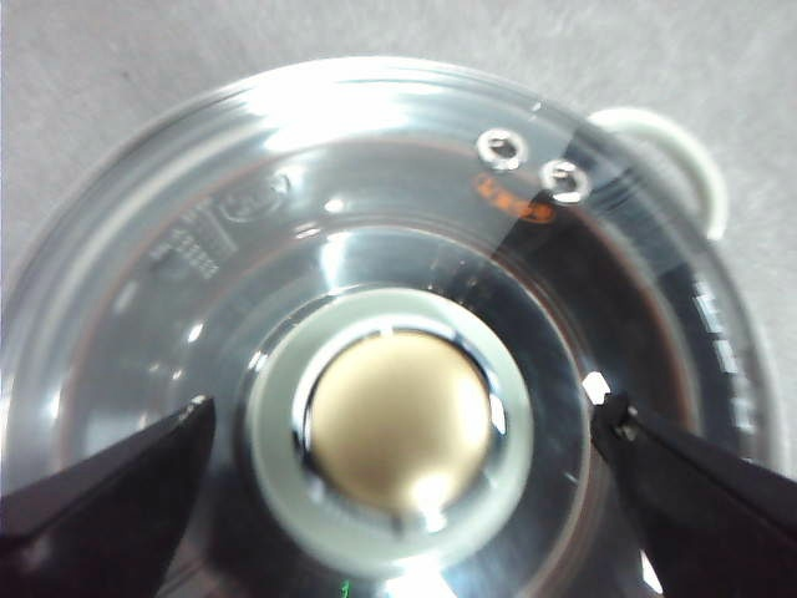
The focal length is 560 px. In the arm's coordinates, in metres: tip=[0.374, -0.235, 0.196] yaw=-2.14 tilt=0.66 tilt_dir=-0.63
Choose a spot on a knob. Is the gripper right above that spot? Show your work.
Knob: pixel (396, 422)
Going straight down, the gripper lands at: (407, 413)
Gap right in the image ~ -0.003 m
Gap up in the image ~ -0.003 m
Image right, in the arm's axes = (cos(yaw), sin(yaw)) = (cos(-2.14), sin(-2.14)) = (-0.539, -0.842)
Image up, in the arm's axes = (-sin(yaw), cos(yaw)) = (0.842, -0.539)
Move = gap right * image right + gap up * image up = -0.003 * (-0.539, -0.842) + (-0.003) * (0.842, -0.539) = (-0.001, 0.004) m
Goal = tip + move = (0.374, -0.235) + (-0.001, 0.004) = (0.373, -0.231) m
Length of the move = sqrt((-0.001)**2 + 0.004**2) = 0.004 m
Lined up (within 0.02 m)? 0.004 < 0.02, so yes
